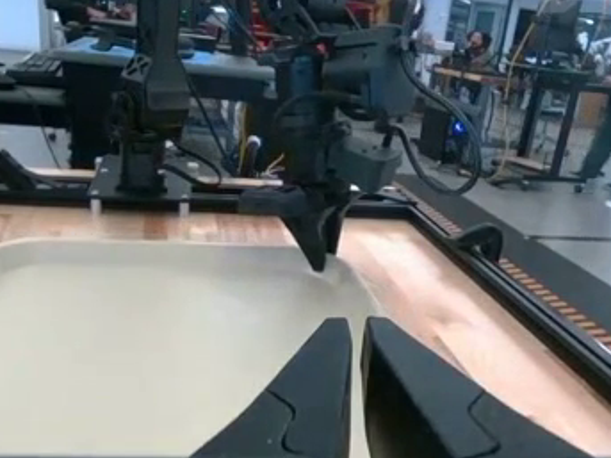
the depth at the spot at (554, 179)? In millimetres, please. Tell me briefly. I'd estimate 4904 mm.
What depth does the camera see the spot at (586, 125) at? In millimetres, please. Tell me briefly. It's 4852 mm away.
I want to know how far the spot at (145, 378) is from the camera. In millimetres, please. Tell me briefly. I'd say 390 mm.
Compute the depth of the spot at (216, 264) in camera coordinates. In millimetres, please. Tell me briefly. The depth is 578 mm.
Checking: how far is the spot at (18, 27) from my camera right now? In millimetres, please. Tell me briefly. The spot at (18, 27) sits about 4905 mm away.
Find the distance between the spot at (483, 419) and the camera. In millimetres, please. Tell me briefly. It's about 66 mm away.
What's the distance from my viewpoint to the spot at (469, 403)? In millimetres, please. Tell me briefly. About 70 mm from the camera.
